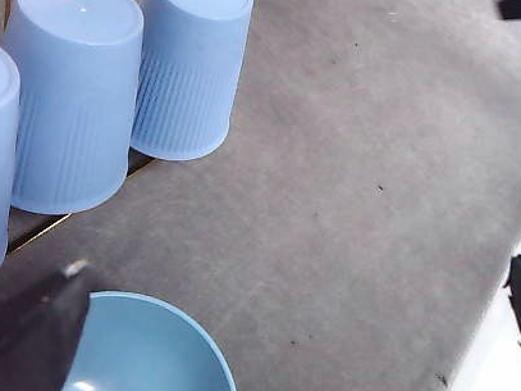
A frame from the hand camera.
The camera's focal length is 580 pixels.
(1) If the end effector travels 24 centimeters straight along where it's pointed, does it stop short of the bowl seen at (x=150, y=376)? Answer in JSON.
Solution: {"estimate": false}
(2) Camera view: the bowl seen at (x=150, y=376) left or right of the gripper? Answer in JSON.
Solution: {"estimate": "left"}
